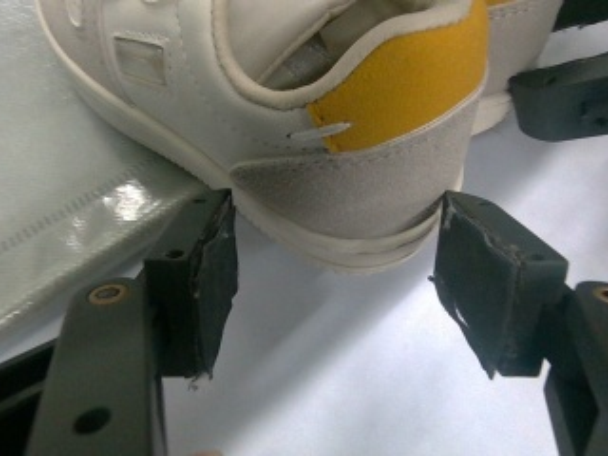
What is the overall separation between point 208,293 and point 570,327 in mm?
62

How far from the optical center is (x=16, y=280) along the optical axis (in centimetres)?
12.3

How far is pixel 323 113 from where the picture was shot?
7.6 centimetres

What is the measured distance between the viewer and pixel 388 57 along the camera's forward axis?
0.217 feet

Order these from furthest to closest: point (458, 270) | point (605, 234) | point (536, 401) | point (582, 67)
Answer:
point (605, 234) > point (536, 401) > point (582, 67) > point (458, 270)

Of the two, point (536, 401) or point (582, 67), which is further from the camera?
point (536, 401)

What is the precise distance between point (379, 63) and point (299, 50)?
0.100 feet

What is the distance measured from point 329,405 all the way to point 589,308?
3.30 inches

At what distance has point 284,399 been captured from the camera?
12.4 centimetres

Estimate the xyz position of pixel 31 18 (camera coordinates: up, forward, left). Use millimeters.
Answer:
(80, 157, 103)

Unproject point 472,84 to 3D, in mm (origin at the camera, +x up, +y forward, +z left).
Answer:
(28, 80, -33)

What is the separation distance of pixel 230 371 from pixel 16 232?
7.9 cm

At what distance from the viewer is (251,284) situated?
13.6 cm

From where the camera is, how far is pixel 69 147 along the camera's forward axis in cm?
14.1

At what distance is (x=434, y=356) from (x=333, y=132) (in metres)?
0.091

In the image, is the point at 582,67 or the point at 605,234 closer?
the point at 582,67

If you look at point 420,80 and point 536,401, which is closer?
point 420,80

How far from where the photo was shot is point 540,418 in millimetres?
132

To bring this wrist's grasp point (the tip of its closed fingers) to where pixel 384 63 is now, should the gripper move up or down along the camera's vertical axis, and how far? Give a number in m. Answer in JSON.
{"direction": "up", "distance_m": 0.022}

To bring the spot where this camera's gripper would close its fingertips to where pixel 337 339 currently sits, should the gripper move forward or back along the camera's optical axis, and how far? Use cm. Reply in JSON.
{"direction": "forward", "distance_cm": 2.5}

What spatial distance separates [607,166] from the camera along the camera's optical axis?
0.174m

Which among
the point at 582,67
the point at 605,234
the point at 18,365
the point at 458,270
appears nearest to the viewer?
the point at 18,365

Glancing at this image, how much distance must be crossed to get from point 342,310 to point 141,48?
0.310ft

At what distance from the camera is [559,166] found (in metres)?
0.171

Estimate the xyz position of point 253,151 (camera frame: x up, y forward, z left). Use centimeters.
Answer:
(1.7, 8.9, 1.1)

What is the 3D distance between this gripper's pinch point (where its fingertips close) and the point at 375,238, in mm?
15

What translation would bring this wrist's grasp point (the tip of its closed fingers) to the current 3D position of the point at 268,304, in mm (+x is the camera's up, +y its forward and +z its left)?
(-30, 27, 18)
